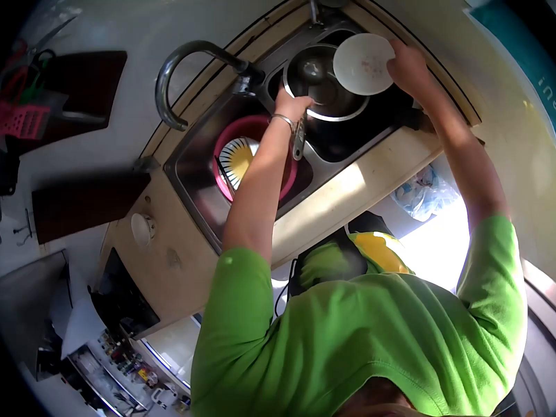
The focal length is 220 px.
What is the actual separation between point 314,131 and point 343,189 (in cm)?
25.3

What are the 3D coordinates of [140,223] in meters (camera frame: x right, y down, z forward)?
(-0.478, 0.055, 0.627)

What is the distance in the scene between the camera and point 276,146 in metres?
0.328

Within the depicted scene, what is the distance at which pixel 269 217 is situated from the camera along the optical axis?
312 mm

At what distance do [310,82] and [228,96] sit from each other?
9.45 inches

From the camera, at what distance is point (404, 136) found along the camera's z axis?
15.13 inches

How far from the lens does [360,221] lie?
92.4 centimetres

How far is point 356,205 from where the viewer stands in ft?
1.493

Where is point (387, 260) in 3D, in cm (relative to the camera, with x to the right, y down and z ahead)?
(21.8, 10.8, 38.5)

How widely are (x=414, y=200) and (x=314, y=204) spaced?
623 mm

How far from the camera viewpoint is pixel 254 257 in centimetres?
24.7

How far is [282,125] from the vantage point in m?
0.340

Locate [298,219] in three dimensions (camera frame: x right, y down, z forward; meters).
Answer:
(0.049, 0.025, 0.501)

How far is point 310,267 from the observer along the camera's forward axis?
1.514 feet

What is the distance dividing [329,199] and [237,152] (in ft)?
1.271

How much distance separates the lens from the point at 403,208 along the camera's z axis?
860 millimetres
